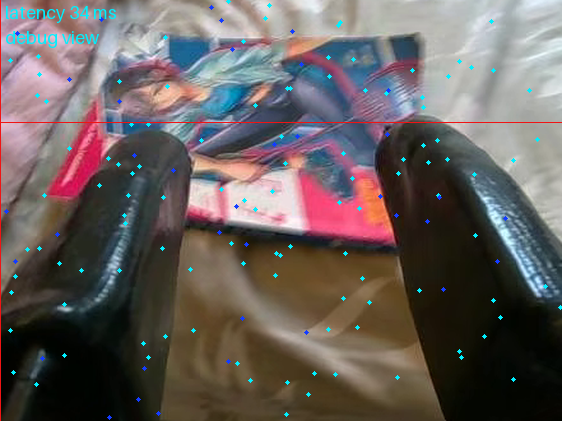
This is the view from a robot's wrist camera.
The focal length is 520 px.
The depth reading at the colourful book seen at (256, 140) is 12.1 in.
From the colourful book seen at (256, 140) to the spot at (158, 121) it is 2.7 in.
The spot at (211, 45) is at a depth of 14.2 in.
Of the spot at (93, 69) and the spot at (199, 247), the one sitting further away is the spot at (93, 69).
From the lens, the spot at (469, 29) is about 13.9 in away.
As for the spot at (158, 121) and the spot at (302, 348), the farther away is the spot at (158, 121).
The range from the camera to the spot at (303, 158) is 11.6 in.
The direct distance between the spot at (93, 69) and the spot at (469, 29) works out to 10.6 in.
